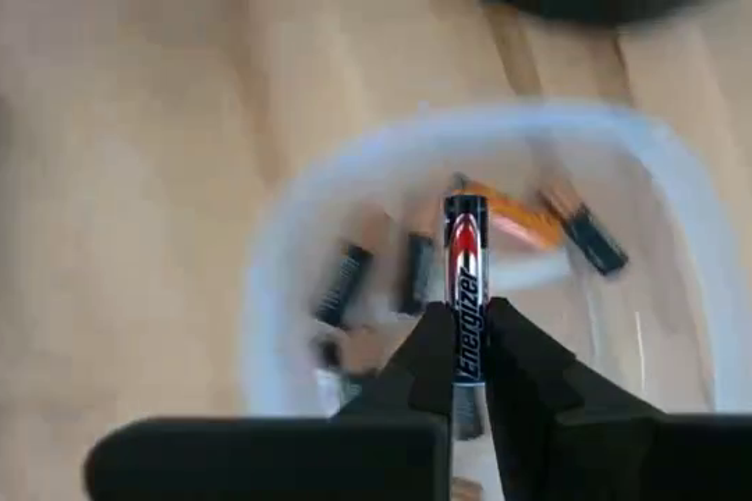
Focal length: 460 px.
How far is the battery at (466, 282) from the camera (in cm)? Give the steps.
Real size ≈ 4.1 cm
Edge pixels: (466, 195), (466, 384)
Apparent size = 384 - 195 = 189 px
Distance from the camera = focal length · real size / apparent size = 460 · 4.1 / 189 = 10.0 cm
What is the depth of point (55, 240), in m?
0.182
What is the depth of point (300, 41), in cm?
20.1
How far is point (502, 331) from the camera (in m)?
0.088
